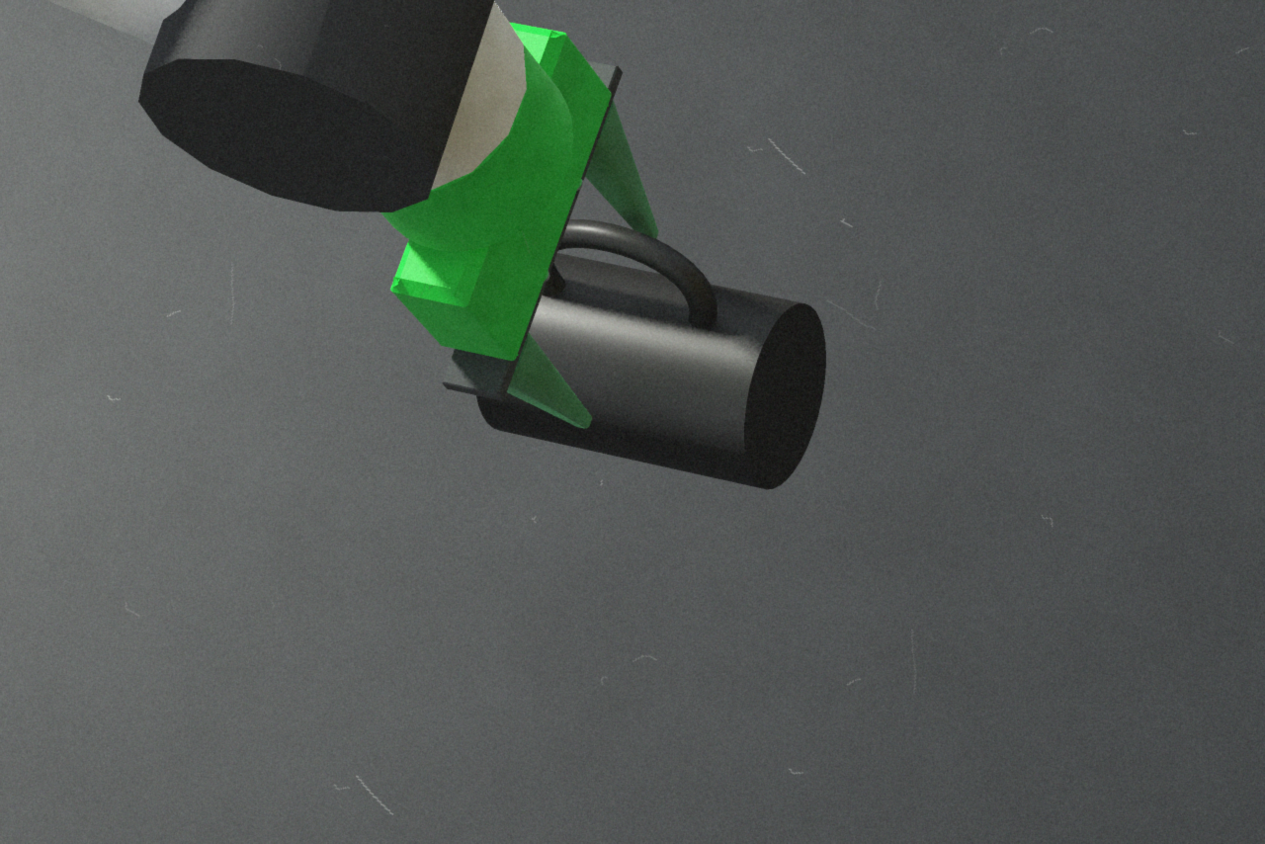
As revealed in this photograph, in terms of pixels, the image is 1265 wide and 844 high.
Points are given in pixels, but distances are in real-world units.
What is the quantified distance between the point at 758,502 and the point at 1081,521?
0.129m

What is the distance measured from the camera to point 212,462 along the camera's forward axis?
7.087 ft

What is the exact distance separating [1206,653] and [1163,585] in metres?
0.033

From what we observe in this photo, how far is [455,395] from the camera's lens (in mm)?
2167

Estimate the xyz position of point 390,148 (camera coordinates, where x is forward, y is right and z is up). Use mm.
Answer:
(1598, -72, 81)

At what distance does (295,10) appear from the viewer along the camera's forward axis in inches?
62.09

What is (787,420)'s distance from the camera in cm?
187.5

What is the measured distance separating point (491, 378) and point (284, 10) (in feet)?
0.729

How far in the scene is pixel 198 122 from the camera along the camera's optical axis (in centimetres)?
162.1

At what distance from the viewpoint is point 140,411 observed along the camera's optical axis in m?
2.170

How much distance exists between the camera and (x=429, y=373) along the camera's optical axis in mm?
2171

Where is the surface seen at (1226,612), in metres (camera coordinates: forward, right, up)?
(2.115, 0.234, -0.075)

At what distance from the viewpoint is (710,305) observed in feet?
6.058

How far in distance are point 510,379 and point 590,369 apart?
0.331 feet

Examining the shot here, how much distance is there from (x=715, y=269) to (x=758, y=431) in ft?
1.102

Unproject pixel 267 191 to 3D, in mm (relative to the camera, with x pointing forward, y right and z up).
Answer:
(1654, -113, 71)

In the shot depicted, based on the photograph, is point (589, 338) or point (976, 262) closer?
point (589, 338)

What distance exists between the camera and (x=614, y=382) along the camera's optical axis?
6.107ft

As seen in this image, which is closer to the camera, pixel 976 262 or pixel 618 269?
pixel 618 269

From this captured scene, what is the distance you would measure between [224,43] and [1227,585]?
2.203ft

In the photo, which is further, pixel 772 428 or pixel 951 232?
pixel 951 232
